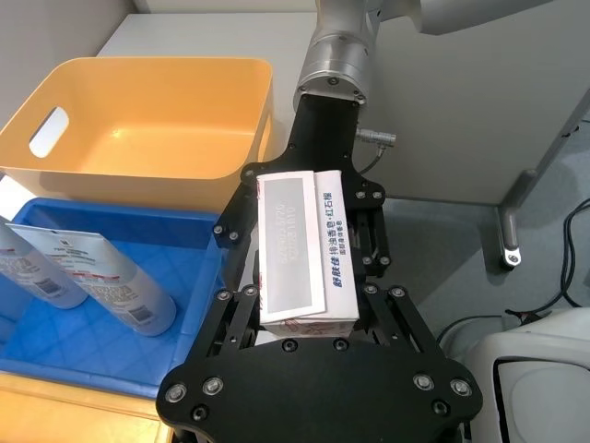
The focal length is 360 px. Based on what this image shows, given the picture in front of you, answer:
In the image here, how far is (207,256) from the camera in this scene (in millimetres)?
361

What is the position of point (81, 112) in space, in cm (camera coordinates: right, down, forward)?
(-27.0, -13.9, 45.6)

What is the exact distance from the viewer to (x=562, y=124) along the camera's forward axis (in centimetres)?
96.1

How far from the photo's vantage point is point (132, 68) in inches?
16.89

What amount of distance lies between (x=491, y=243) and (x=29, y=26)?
1.432m

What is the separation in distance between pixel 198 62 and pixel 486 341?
2.490 ft

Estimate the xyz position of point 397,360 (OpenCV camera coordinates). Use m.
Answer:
(0.032, 0.043, 0.112)

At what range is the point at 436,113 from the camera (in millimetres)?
991

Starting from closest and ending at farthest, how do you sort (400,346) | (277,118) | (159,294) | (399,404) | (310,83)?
(399,404), (400,346), (310,83), (159,294), (277,118)

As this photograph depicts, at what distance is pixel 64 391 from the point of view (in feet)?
1.028

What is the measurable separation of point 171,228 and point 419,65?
29.67 inches

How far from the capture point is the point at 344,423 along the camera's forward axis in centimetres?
9.7

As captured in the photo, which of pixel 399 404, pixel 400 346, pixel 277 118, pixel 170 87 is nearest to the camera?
pixel 399 404

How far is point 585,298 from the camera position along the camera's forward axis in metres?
1.189

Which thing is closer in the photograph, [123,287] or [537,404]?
[123,287]

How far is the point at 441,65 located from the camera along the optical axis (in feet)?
2.866

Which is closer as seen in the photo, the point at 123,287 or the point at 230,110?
the point at 123,287

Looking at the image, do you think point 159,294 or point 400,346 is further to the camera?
point 159,294

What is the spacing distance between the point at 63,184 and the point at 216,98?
20.0 cm

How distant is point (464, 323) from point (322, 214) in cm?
109.8

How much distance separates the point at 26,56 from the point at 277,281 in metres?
0.674

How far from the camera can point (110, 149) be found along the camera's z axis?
0.498 meters

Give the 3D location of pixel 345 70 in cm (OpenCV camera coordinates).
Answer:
(3.5, -10.3, 24.7)
